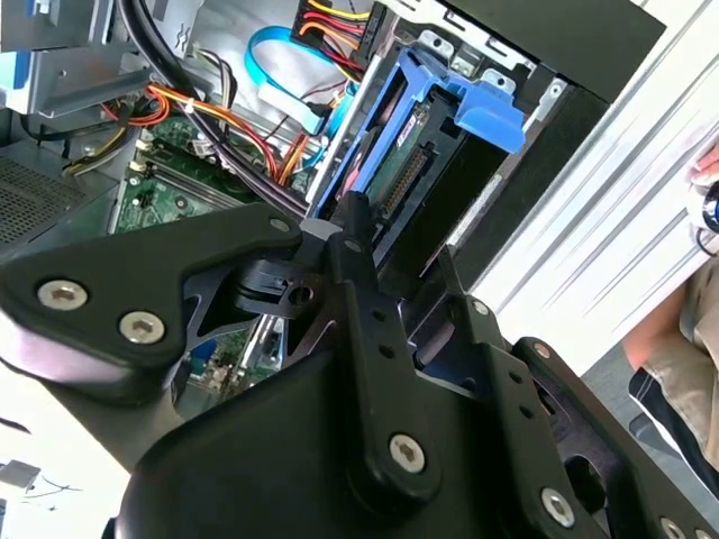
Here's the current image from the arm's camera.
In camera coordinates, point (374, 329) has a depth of 88 mm.
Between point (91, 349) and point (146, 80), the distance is 321 mm.
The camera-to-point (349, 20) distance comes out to 196 mm.
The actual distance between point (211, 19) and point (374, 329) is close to 348 mm.
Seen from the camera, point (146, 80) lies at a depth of 321 mm.
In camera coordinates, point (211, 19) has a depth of 343 mm.
